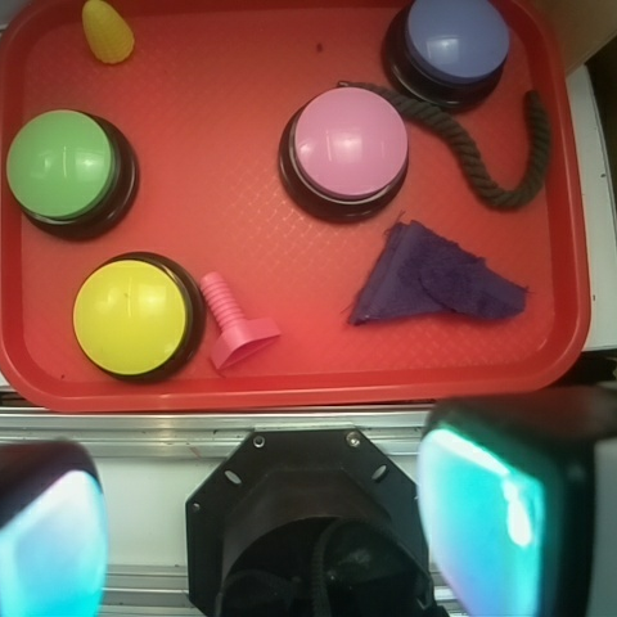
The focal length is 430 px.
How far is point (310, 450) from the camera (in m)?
0.27
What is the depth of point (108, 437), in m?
0.29
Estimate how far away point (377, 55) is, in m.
0.30
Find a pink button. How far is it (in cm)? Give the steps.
Position in the image: (348, 138)
Opposite edges: (295, 143), (406, 143)
Apparent size = 406 − 295 = 111 px
Actual size ≈ 7.1 cm
Distance = focal length × actual size / apparent size = 430 × 7.1 / 111 = 27.5 cm
